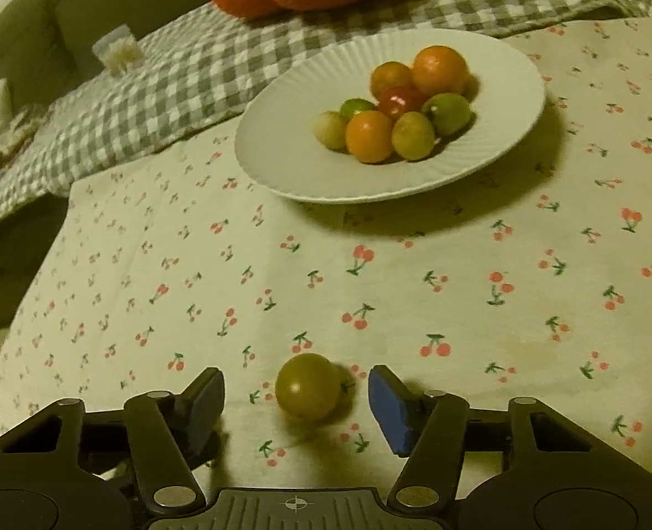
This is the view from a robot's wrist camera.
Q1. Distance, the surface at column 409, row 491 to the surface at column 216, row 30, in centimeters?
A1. 53.2 centimeters

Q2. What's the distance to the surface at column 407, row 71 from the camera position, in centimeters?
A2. 26.5 centimeters

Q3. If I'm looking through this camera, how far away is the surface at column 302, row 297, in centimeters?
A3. 22.1 centimeters

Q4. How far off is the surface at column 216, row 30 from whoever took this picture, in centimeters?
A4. 44.8 centimeters

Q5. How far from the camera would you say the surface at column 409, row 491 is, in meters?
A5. 0.059 meters

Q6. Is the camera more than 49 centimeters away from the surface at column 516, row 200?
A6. no

